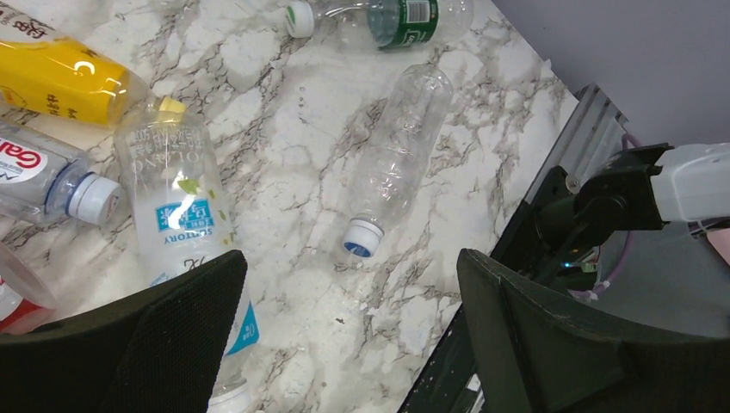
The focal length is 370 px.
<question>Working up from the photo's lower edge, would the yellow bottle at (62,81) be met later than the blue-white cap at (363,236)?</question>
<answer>yes</answer>
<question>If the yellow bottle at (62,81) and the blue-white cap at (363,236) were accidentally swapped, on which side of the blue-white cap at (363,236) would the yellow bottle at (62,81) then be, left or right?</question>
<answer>right</answer>
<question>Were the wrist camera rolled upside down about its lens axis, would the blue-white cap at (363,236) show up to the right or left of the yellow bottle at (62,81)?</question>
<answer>left</answer>
